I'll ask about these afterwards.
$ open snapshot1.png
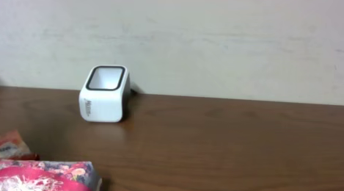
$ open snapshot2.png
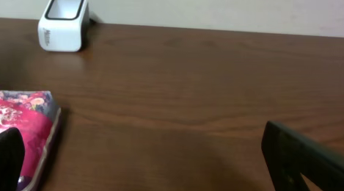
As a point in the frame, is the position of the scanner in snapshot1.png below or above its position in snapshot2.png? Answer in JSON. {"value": "below"}
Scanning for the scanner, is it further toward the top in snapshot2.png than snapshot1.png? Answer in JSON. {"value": "yes"}
